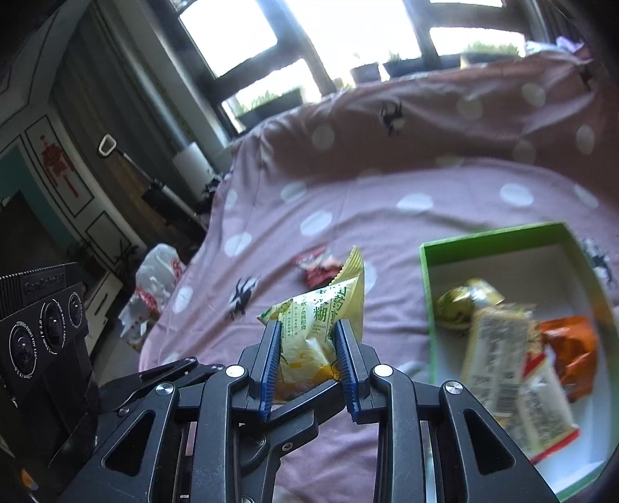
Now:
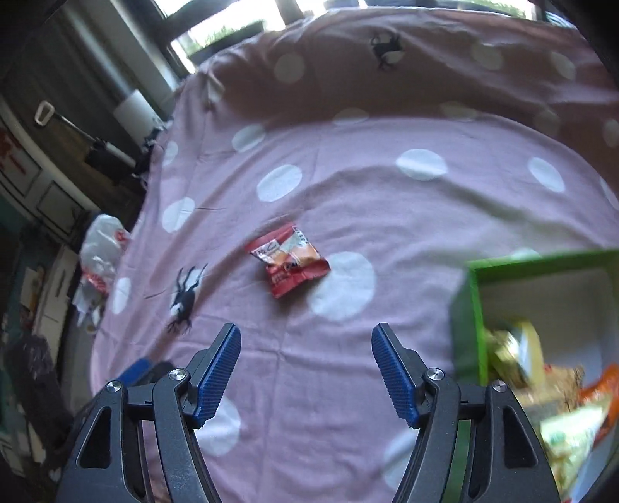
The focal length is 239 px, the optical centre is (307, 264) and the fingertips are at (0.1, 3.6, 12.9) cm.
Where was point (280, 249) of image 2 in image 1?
[315, 261]
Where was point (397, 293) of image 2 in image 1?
[390, 283]
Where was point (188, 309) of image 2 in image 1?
[244, 303]
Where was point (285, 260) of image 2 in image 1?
[317, 266]
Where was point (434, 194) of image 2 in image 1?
[421, 222]
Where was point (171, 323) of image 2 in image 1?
[229, 312]
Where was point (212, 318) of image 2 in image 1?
[263, 308]
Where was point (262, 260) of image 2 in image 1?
[302, 268]
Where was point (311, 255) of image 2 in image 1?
[335, 263]
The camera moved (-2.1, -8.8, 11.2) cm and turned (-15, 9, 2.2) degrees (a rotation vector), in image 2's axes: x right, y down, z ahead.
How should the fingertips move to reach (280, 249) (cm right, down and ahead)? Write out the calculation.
In image 1: (315, 261)
Lens distortion: small
Corrected for the turn = (315, 261) rotated by (15, -9, -2.2) degrees = (275, 197)
Parallax in y = 197 − 249 = -52 px
Pixels from centre = 197 − 264 = -67 px
Depth = (focal length × move down − pixels from centre × move ahead) / parallax = (239 × (-8.8) − (-67) × 11.2) / (-52) = (-2103.2 − (-750.4)) / (-52) = -1352.8 / (-52) = 26.0 cm
Right of the camera = (x − centre x) × depth / focal length = (280 − 307) × 26.0 / 239 = -2.9 cm
Down from the camera = (y − centre y) × depth / focal length = (249 − 264) × 26.0 / 239 = -1.6 cm
Offset = (right, down, depth) − fingertips = (-2.9, -1.6, 26.0) − (0.1, 3.6, 12.9) = (-3.0, -5.2, 13.1) cm
Would closing now pinch that exact spot? no
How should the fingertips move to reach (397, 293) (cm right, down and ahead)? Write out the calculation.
In image 1: (390, 283)
Lens distortion: small
Corrected for the turn = (390, 283) rotated by (15, -9, -2.2) degrees = (350, 218)
Parallax in y = 218 − 293 = -75 px
Pixels from centre = 218 − 264 = -46 px
Depth = (focal length × move down − pixels from centre × move ahead) / parallax = (239 × (-8.8) − (-46) × 11.2) / (-75) = (-2103.2 − (-515.2)) / (-75) = -1588 / (-75) = 21.2 cm
Right of the camera ≈ 8.4 cm
Down from the camera ≈ 2.6 cm
Offset = (right, down, depth) − fingertips = (8.4, 2.6, 21.2) − (0.1, 3.6, 12.9) = (8.3, -1.0, 8.3) cm
Would closing now pinch that exact spot? no
